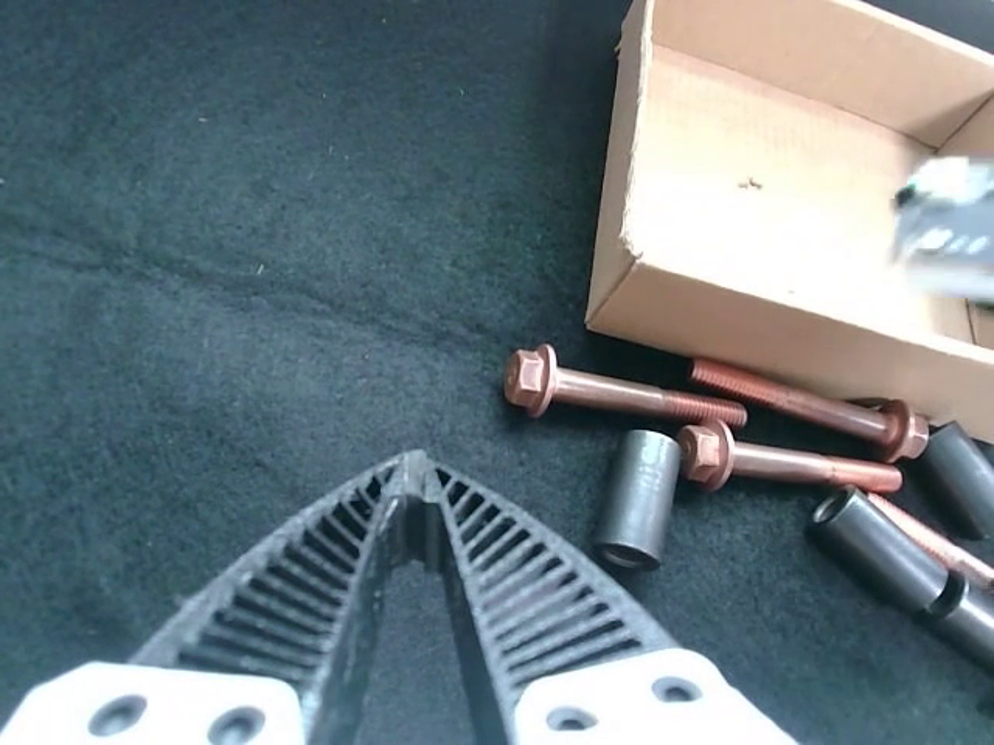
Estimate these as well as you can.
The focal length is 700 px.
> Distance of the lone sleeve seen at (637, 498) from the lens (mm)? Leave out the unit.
176
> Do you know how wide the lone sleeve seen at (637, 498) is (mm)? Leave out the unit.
17
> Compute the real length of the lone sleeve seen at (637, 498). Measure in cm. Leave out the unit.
3.5
